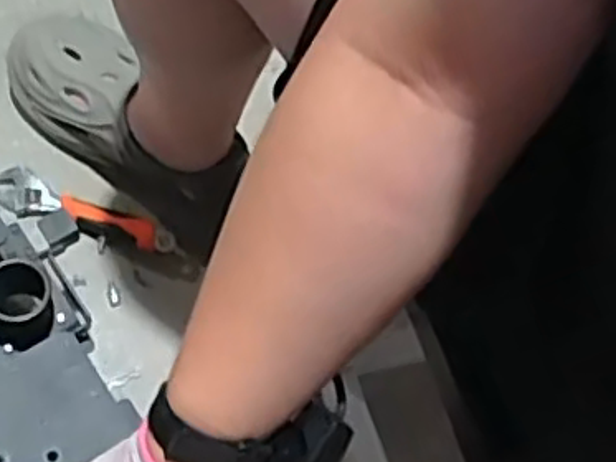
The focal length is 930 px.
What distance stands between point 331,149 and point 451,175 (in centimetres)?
5.1

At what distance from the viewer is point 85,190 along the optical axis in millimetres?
893

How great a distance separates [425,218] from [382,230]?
0.061 ft

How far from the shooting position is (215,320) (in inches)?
17.95

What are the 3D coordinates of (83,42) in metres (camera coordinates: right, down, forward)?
(-0.212, -0.181, 0.865)

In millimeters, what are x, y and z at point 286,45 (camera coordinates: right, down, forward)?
(-13, -102, 520)

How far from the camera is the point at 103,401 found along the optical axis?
2.143 feet

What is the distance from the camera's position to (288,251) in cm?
43.7

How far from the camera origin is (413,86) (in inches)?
15.92

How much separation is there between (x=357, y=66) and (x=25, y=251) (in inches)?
17.49

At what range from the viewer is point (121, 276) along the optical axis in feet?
2.83

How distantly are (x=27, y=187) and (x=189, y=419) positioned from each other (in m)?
0.47

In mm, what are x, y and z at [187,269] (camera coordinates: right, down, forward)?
(-115, 37, 889)

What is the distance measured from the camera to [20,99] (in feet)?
2.96

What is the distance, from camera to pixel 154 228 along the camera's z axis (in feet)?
2.82

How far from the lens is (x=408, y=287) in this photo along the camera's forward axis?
447mm
